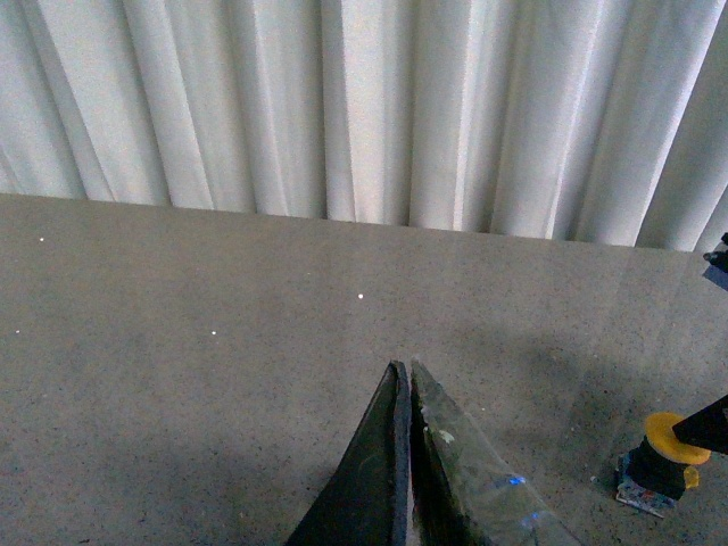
Q: Give the range difference of the surface at 573,131 relative to the surface at 669,510. Use cm.
A: 27.8
Q: Which one is farther, camera-wise: the surface at 201,55 or the cap near 666,430?
A: surface at 201,55
Q: is the surface at 716,198 further away than 30 centimetres from cam
A: yes
Q: Checking: how far is the surface at 573,131 from the cap near 666,430 in cm?
A: 42.3
Q: How far does the surface at 273,206 lie from the point of view of this shot in cm?
A: 71.8
Q: whats closer to the camera the surface at 415,200 or the surface at 355,461
A: surface at 355,461
